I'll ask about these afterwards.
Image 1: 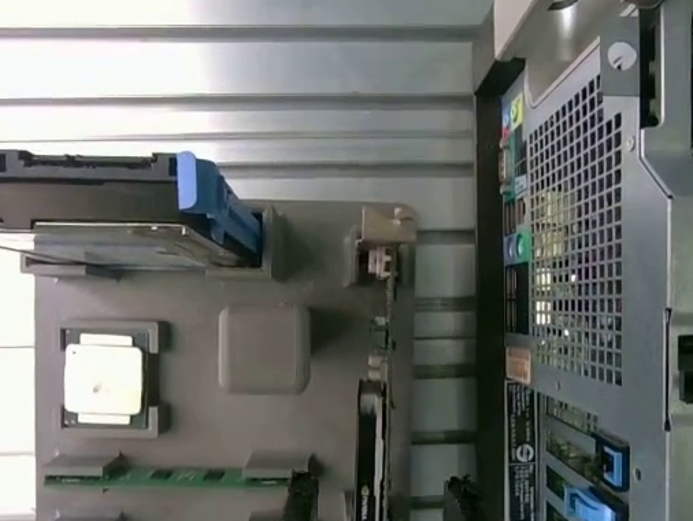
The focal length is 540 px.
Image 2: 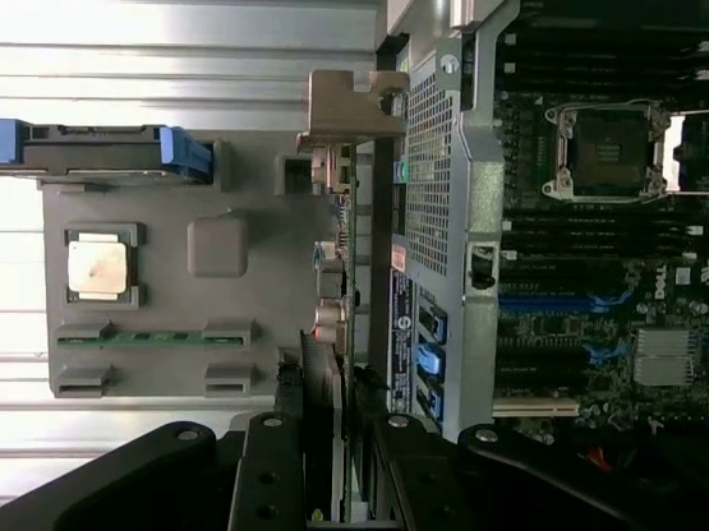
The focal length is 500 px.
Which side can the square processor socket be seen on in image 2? Right
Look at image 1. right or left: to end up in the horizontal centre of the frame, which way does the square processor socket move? Right
